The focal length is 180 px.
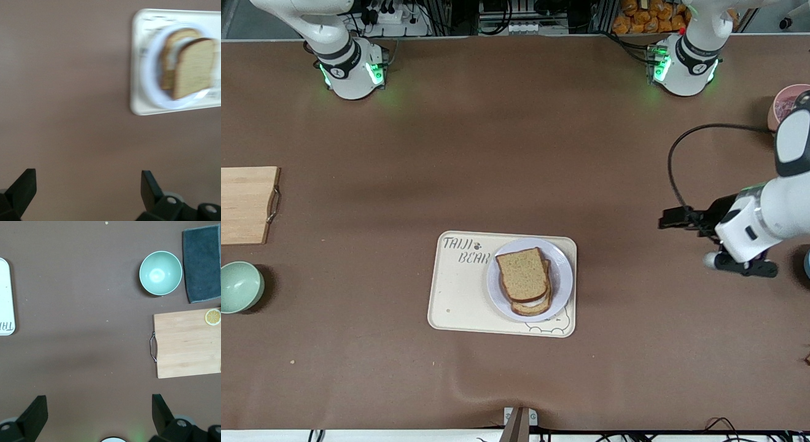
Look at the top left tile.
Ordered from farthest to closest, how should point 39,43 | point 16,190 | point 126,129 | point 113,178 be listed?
1. point 113,178
2. point 126,129
3. point 39,43
4. point 16,190

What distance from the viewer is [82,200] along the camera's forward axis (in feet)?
1.739

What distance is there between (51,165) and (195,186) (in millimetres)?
524

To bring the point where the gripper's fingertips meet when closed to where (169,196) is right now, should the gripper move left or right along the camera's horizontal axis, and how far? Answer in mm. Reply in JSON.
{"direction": "right", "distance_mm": 56}

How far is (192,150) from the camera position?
0.604 m

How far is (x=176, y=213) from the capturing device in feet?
0.319

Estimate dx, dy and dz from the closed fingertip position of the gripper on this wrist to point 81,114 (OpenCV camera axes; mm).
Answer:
(-56, -53, 294)

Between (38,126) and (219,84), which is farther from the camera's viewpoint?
(219,84)

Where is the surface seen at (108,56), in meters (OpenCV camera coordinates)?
(-0.006, -0.132, 0.439)

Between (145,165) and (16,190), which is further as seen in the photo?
(145,165)

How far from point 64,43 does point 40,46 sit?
52 millimetres

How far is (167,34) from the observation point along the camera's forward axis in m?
0.467

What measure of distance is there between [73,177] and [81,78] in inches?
10.95

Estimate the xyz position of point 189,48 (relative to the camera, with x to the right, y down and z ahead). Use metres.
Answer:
(0.189, -0.147, 0.437)

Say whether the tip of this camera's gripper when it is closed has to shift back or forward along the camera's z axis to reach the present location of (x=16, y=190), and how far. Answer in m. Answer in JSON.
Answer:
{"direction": "back", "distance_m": 0.049}

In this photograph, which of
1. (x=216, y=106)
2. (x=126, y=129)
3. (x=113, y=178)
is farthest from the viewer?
(x=216, y=106)

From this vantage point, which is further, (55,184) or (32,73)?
(55,184)

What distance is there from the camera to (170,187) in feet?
2.050

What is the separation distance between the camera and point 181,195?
0.654 metres

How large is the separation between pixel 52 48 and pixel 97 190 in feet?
1.371

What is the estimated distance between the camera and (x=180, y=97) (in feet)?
1.592

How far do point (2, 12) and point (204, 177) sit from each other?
0.779 meters

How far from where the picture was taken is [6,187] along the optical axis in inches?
17.55

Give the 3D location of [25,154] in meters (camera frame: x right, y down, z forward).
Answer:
(-0.215, 0.111, 0.438)

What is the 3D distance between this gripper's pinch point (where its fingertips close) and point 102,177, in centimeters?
39.0

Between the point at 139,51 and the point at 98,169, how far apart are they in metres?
0.343

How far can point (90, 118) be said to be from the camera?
1.532 ft
